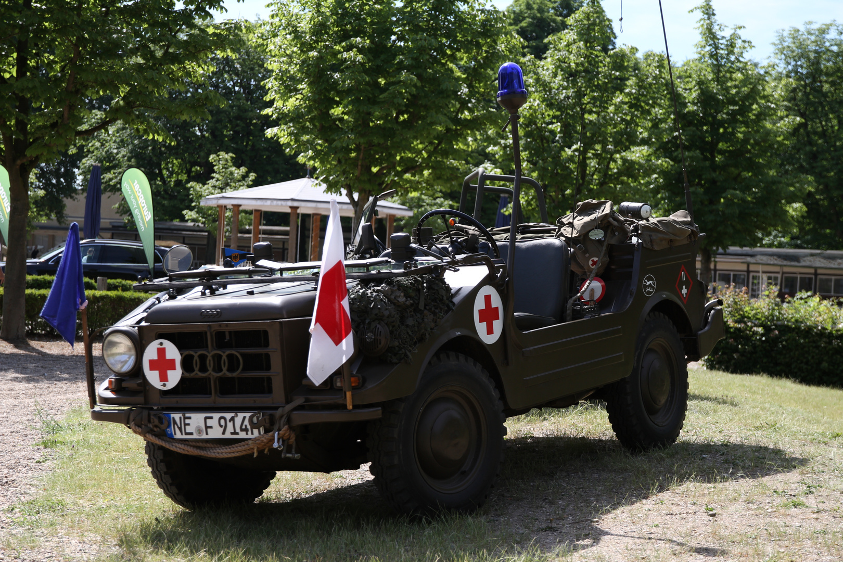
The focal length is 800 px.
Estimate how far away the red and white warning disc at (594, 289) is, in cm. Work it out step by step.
Edges: (598, 277), (583, 300)
True size ~ 20.9 cm
Size in pixels = sqrt((598 - 583)**2 + (300 - 277)**2) = 27 px
Depth = focal length * true size / size in pixels = 800 * 20.9 / 27 = 619.3 cm
